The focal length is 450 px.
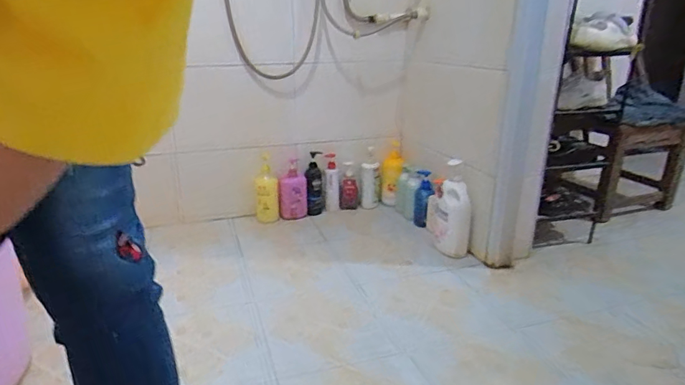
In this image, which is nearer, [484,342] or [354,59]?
[484,342]

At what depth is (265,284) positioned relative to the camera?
4.217ft

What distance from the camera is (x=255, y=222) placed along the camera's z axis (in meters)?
1.594

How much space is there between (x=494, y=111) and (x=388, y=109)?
18.88 inches

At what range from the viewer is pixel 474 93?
133.9cm

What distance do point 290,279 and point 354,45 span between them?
84.5cm

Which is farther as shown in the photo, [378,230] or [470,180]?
[378,230]

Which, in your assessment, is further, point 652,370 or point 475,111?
point 475,111

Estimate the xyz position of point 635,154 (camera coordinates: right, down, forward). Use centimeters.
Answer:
(115.0, -14.9, 182.8)

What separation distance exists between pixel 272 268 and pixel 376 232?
44.6 cm

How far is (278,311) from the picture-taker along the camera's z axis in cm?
116.1

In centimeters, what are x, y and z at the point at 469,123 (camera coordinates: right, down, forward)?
(38.3, -21.1, 137.7)

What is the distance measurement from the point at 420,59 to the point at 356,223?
631mm

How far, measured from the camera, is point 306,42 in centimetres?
151.1

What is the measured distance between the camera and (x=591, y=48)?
1387 millimetres

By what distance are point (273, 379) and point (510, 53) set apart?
3.204 feet

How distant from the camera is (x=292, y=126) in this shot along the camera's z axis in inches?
63.40

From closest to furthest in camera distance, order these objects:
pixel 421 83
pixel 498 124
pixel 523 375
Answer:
pixel 523 375 → pixel 498 124 → pixel 421 83

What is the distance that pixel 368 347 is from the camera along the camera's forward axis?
101.0 centimetres

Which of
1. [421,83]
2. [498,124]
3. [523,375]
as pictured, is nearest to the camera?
[523,375]

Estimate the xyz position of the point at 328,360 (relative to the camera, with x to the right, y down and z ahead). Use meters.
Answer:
(-0.032, 0.366, 0.974)

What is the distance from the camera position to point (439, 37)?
1.426 metres

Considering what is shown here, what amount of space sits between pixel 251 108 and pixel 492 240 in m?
0.912
